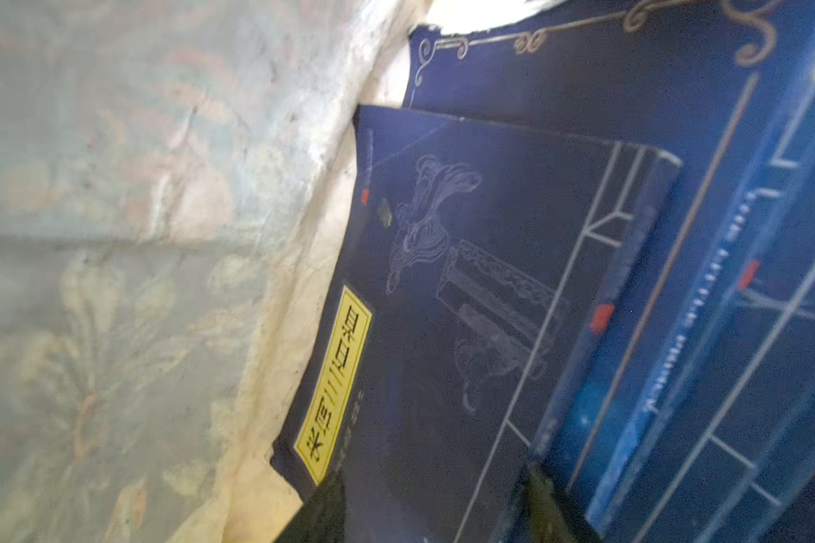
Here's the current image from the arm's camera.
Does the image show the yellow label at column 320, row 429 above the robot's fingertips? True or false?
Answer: true
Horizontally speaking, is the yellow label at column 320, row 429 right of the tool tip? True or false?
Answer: false
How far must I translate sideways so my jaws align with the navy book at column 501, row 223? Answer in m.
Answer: 0.017 meters to the right
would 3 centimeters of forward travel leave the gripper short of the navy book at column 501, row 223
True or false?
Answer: true
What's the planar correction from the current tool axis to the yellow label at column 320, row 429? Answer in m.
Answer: 0.061 meters to the left, then 0.046 meters down
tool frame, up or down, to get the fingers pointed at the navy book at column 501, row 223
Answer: up
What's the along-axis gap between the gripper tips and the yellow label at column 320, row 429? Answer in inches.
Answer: about 2.6 inches
